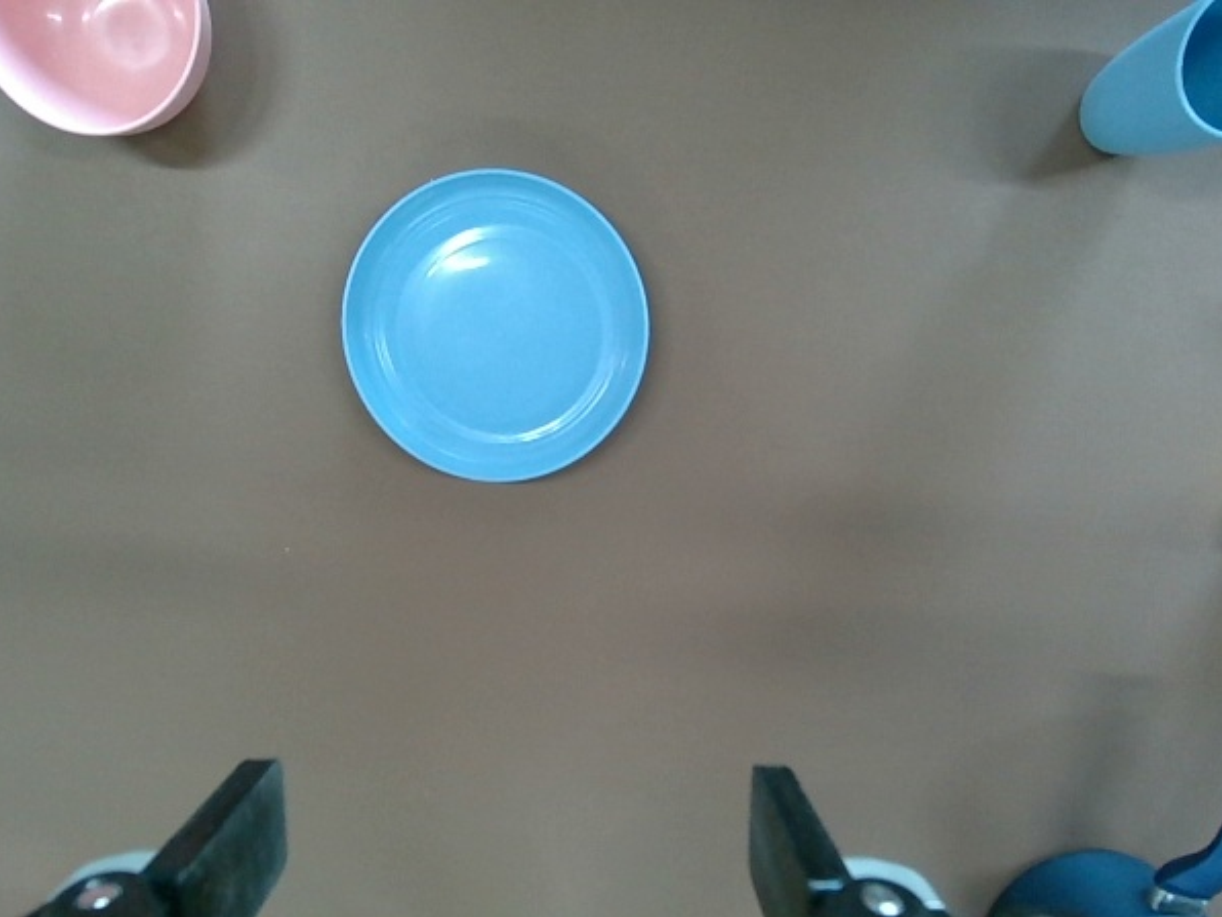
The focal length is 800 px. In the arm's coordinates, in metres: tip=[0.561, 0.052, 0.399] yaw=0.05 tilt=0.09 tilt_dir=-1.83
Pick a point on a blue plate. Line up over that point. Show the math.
Blue plate: pixel (497, 312)
Spot straight below the gripper: (570, 467)
Offset right in the image ≈ -0.048 m
Offset up in the image ≈ 0.106 m
Image right, in the arm's axes = (cos(yaw), sin(yaw)) = (cos(0.05), sin(0.05)) = (0.999, 0.050)
Image up, in the arm's axes = (-sin(yaw), cos(yaw)) = (-0.050, 0.999)
Move = offset right × image right + offset up × image up = -0.048 × (0.999, 0.050) + 0.106 × (-0.050, 0.999) = (-0.053, 0.103) m
New position = tip + move = (0.561, 0.052) + (-0.053, 0.103) = (0.508, 0.155) m
Length of the move = √((-0.053)² + 0.103²) = 0.116 m
Lined up before the move (within 0.02 m)? 0.116 ≥ 0.02, so no
